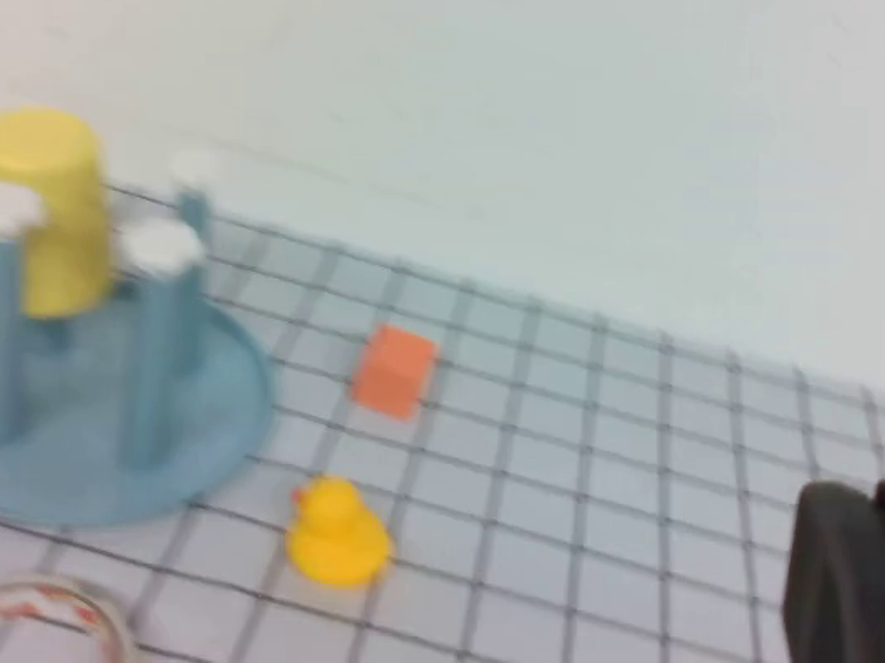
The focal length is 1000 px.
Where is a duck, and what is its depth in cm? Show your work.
Location: (340, 546)
Edge pixels: (295, 489), (367, 581)
Span in the image = sqrt((367 - 295)^2 + (581 - 489)^2) = 117 px
Real span ≈ 5.4 cm
Depth = focal length * real span / span in the image = 1000 * 5.4 / 117 = 46.2 cm
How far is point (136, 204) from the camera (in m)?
0.674
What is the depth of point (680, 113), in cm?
59.5
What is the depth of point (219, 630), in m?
0.442
